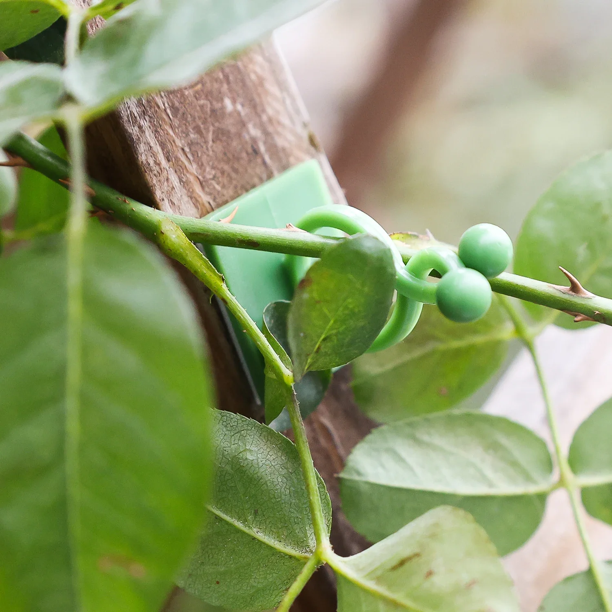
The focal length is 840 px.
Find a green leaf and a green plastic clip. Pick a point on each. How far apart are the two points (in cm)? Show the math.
Green leaf: pixel (449, 475), depth ≈ 10.7 cm
Green plastic clip: pixel (266, 266), depth ≈ 10.8 cm
Offset across the image ≈ 3.5 cm
Depth offset = 10.8 - 10.7 = 0.1 cm
Total distance = sqrt(offset across the image^2 + depth offset^2) = sqrt(3.5^2 + 0.1^2) = 3.5 cm
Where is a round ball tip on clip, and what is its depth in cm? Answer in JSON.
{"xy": [486, 249], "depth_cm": 8.5}
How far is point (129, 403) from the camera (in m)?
0.065
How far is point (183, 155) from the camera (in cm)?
10.6
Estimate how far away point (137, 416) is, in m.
0.064
